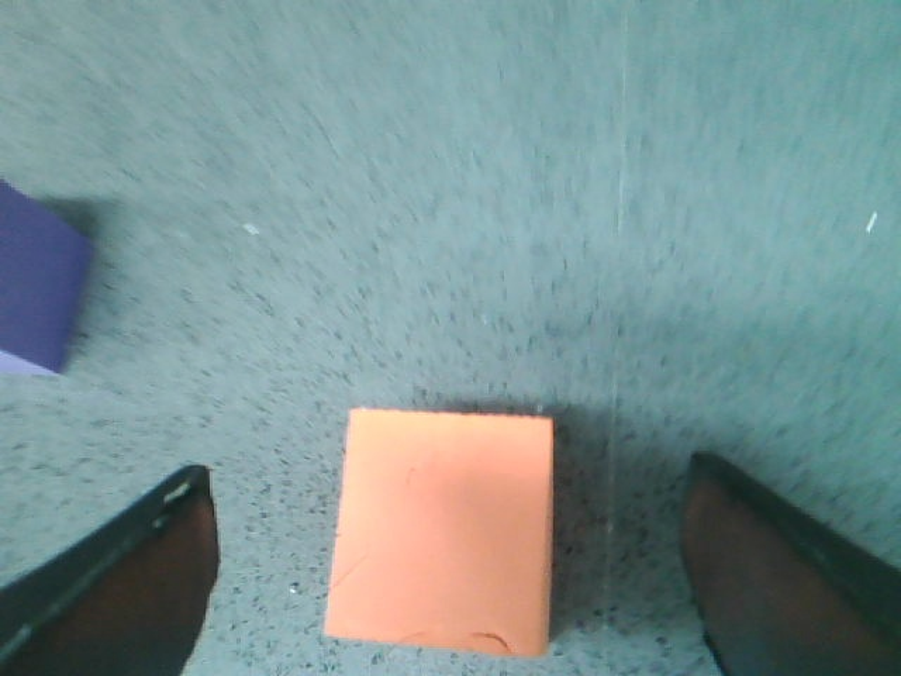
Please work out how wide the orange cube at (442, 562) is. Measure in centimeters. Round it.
about 6 cm
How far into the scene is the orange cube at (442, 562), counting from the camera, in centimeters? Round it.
about 19 cm
